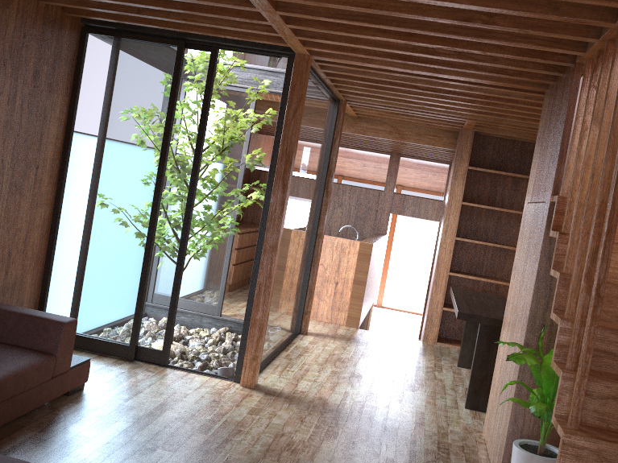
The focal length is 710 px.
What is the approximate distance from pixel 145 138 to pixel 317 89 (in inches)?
58.1

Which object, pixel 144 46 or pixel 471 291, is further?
pixel 471 291

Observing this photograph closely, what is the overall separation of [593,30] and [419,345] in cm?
468

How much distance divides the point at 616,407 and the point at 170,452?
2111 millimetres

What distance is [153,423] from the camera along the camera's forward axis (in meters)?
3.96

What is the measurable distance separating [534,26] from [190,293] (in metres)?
4.79

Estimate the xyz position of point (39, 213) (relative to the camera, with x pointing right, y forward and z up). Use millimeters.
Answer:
(-1859, 4950, 123)

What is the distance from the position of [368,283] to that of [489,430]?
3691 millimetres

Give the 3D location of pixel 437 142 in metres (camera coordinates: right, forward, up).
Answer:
(1.43, 7.94, 0.99)

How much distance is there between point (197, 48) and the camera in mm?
4968

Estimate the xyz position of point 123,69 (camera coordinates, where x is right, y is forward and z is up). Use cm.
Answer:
(-130, 502, 114)

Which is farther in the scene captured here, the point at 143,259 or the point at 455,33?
the point at 143,259

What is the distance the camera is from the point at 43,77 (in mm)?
4701

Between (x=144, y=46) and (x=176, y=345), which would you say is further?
(x=176, y=345)

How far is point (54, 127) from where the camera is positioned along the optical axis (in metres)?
4.94

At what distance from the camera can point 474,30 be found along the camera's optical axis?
353cm

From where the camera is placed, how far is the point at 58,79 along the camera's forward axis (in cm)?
488

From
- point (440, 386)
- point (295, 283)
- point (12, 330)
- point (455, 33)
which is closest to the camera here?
point (455, 33)

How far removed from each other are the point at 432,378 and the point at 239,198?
2.22 meters

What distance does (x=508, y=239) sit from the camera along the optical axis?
780 cm

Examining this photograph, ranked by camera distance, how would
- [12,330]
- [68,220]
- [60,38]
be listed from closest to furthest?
1. [12,330]
2. [60,38]
3. [68,220]

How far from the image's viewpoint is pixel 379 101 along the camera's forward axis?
21.6ft

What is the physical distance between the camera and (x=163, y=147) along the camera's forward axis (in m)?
4.97
